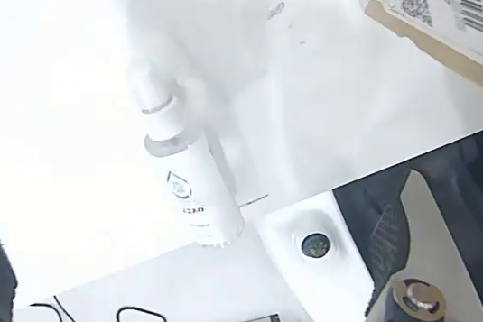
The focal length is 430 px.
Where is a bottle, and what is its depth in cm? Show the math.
Position in the image: (190, 174)
Edge pixels: (155, 167), (208, 141)
Span in the image = √((208 − 155)² + (167 − 141)²) = 59 px
Actual span ≈ 3.7 cm
Depth = focal length × actual span / span in the image = 430 × 3.7 / 59 = 27.0 cm
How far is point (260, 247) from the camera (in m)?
1.216
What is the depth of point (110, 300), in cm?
129.2
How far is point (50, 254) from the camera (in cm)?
35.6
